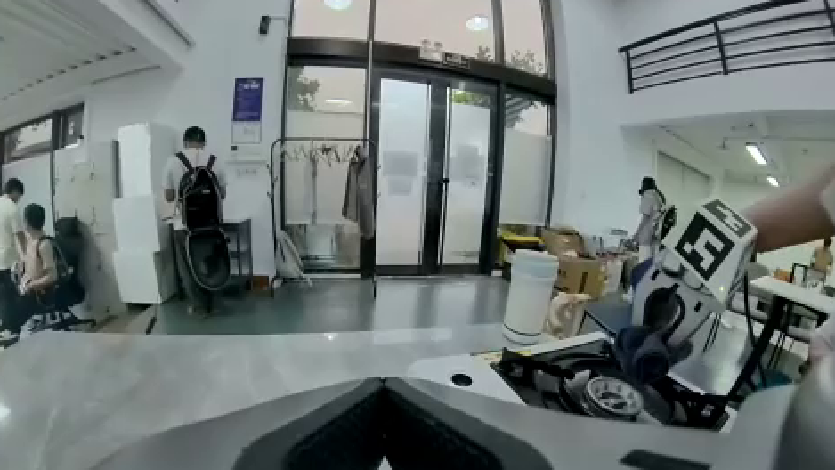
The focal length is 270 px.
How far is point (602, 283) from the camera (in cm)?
249.4
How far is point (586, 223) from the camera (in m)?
3.048
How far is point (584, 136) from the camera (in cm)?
282.0
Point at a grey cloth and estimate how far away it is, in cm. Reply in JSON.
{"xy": [358, 207], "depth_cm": 242.2}
